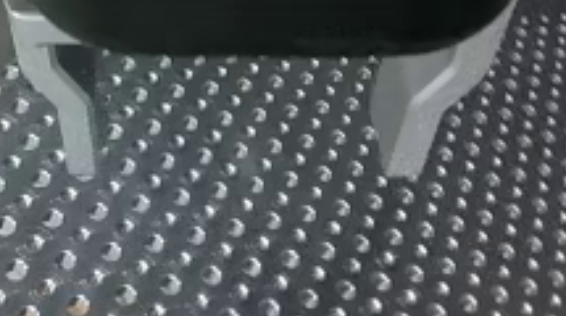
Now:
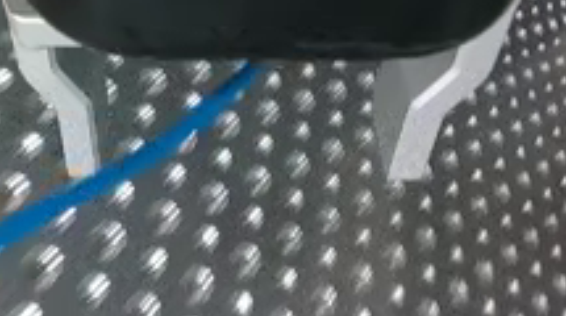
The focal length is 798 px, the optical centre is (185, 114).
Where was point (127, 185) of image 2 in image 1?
out of view
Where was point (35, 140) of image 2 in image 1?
out of view
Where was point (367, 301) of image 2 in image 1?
out of view
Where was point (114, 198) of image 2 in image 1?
out of view
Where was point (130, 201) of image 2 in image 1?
out of view
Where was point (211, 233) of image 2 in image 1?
out of view
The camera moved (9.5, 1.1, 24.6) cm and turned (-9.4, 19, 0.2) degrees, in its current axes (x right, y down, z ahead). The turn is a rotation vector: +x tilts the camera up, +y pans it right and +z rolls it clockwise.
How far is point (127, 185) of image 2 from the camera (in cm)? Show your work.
Match in image 1: out of view, so can't triangulate
Depth ≈ 21.6 cm
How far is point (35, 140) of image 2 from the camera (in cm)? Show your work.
Match in image 1: out of view, so can't triangulate
Depth ≈ 20.8 cm
